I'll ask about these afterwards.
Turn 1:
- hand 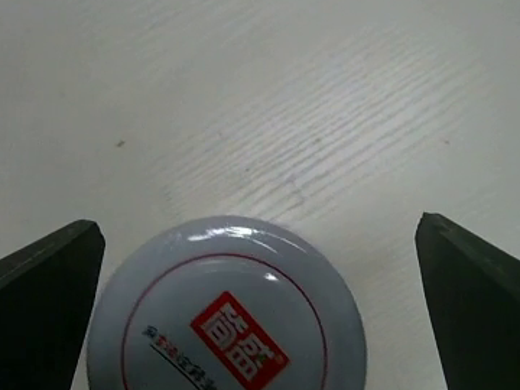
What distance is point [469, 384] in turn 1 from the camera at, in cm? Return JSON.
{"result_cm": 11.1}
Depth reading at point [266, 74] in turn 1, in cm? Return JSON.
{"result_cm": 22.5}
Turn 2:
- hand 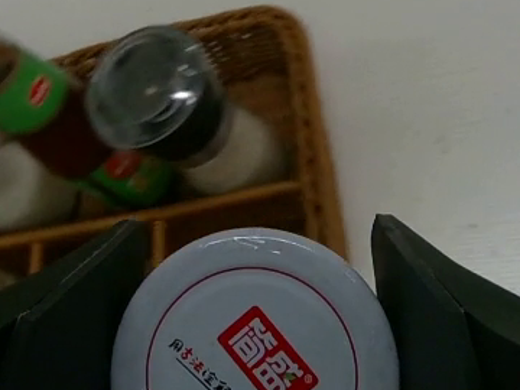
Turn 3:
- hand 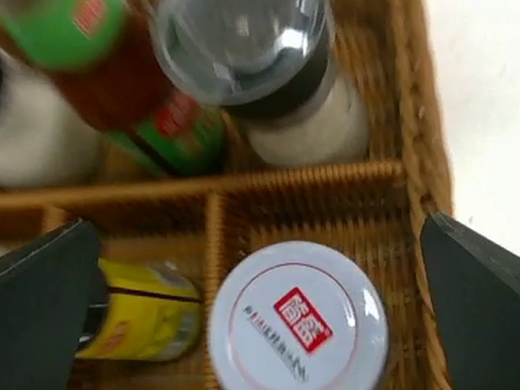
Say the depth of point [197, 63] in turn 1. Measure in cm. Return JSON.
{"result_cm": 22.7}
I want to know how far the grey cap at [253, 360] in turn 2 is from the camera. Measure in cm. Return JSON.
{"result_cm": 11.0}
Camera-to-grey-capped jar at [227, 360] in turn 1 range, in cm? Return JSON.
{"result_cm": 12.4}
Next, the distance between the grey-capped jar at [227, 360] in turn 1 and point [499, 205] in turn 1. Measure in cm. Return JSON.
{"result_cm": 14.0}
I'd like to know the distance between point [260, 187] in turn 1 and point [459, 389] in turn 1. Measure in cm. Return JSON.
{"result_cm": 12.0}
